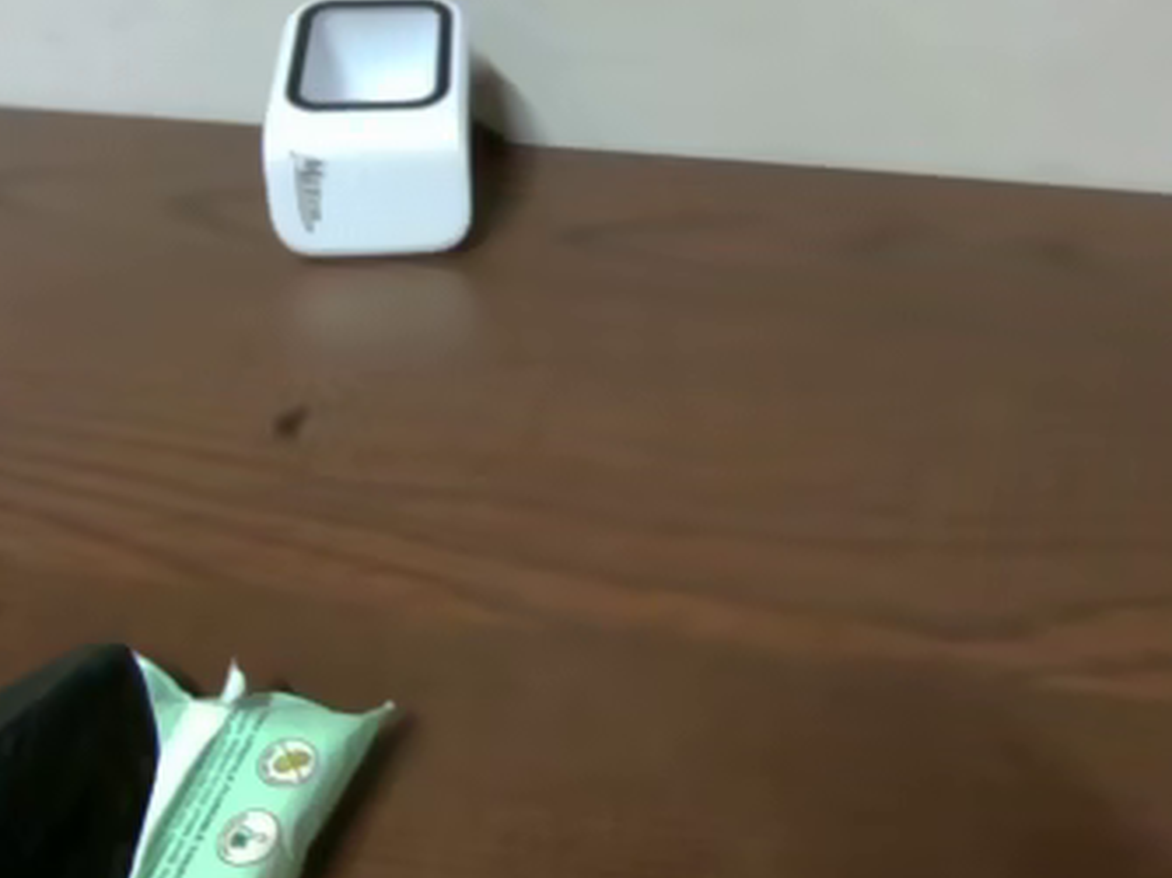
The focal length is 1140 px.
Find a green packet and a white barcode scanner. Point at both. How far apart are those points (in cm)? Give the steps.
Green packet: at (260, 760), depth ≈ 25.4 cm
White barcode scanner: at (369, 117), depth ≈ 49.0 cm
Offset across the image ≈ 19.2 cm
Depth offset = 49.0 - 25.4 = 23.6 cm
Total distance = sqrt(offset across the image^2 + depth offset^2) = sqrt(19.2^2 + 23.6^2) = 30.4 cm
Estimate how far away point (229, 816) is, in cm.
24.2
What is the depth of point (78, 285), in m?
0.486
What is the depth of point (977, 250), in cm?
53.9
